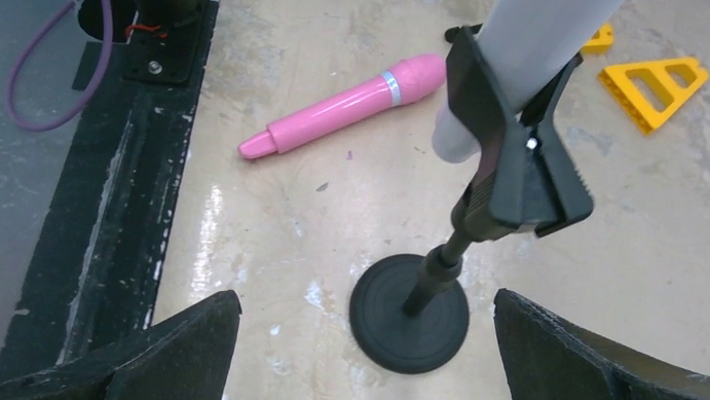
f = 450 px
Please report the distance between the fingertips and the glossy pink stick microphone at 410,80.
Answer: 377 millimetres
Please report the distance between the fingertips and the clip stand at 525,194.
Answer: 73 millimetres
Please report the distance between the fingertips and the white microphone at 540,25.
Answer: 112 millimetres
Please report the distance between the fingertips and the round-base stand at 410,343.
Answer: 253 millimetres
